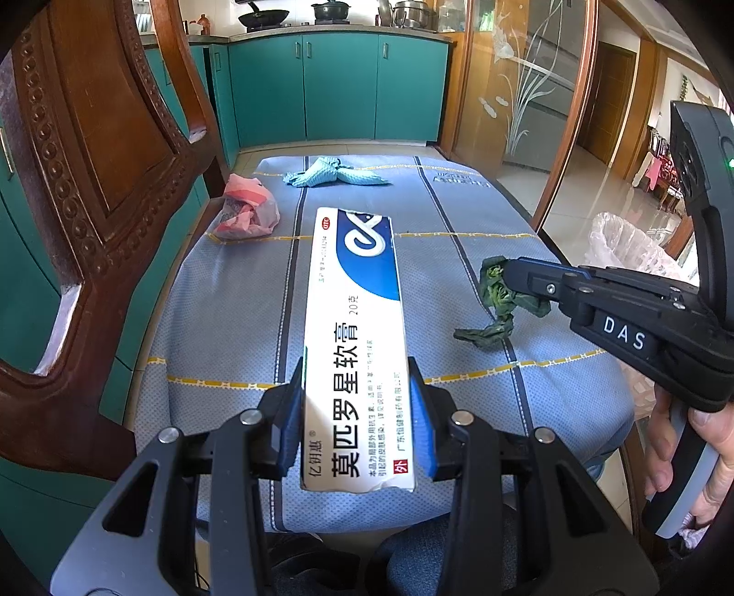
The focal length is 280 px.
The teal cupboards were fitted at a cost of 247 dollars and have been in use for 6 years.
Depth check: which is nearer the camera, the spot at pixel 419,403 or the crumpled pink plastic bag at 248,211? the spot at pixel 419,403
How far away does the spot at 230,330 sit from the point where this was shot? 8.1 inches
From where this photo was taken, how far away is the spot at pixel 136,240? 6.2 inches
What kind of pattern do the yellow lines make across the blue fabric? Stripes
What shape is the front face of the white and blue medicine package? Rectangular
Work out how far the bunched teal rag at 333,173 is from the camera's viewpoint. 13.5 inches
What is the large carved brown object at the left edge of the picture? A wooden chair back
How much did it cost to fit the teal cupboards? Fitting the teal cupboards cost 247 dollars.
